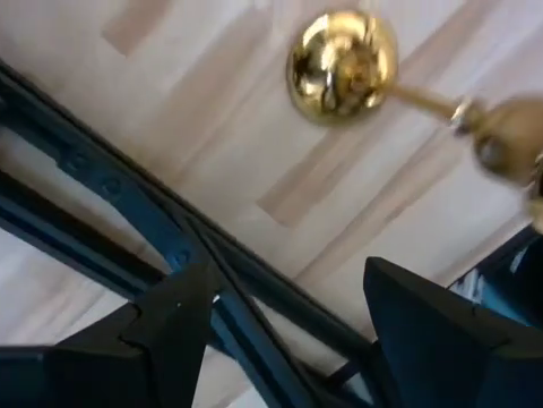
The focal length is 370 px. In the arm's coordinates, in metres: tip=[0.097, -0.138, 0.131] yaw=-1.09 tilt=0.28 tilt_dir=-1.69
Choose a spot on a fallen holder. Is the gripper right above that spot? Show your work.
Fallen holder: pixel (424, 95)
Going straight down, the gripper lands at: (236, 159)
Offset right in the image ≈ 0.102 m
Offset up in the image ≈ 0.028 m
Image right, in the arm's axes = (cos(yaw), sin(yaw)) = (cos(-1.09), sin(-1.09)) = (0.462, -0.887)
Image up, in the arm's axes = (-sin(yaw), cos(yaw)) = (0.887, 0.462)
Move = offset right × image right + offset up × image up = 0.102 × (0.462, -0.887) + 0.028 × (0.887, 0.462) = (0.072, -0.078) m
Target = tip + move = (0.097, -0.138) + (0.072, -0.078) = (0.169, -0.216) m
Length of the move = √(0.072² + (-0.078)²) = 0.106 m
Lined up (within 0.02 m)? 0.106 ≥ 0.02, so no
